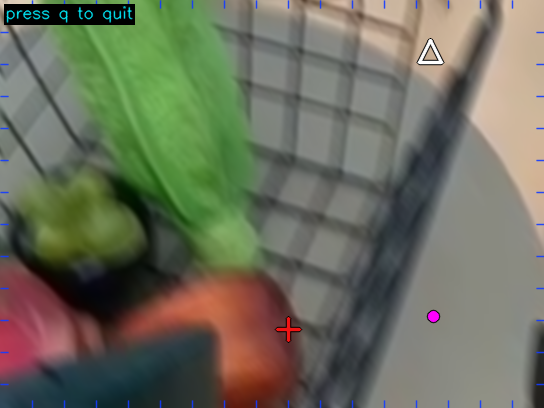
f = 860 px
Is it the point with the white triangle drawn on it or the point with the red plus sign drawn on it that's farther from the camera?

The point with the white triangle drawn on it is more distant.

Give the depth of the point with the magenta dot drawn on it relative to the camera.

Roughly 38.9cm.

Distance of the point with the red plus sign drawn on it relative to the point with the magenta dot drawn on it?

approx 9.6cm

